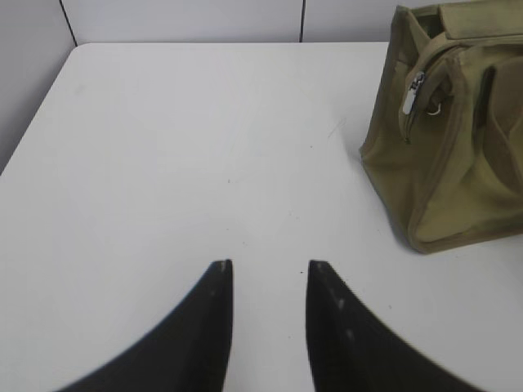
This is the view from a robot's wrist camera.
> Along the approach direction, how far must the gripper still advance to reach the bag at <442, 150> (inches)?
Approx. 9.0 inches.
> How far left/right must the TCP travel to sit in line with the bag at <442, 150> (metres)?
My estimate is 0.149 metres to the right.
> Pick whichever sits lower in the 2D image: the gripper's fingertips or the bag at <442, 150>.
In the 2D image, the gripper's fingertips appear lower than the bag at <442, 150>.
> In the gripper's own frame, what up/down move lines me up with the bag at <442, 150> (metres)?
Move 0.024 metres down.
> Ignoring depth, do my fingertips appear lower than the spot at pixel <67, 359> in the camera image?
No.
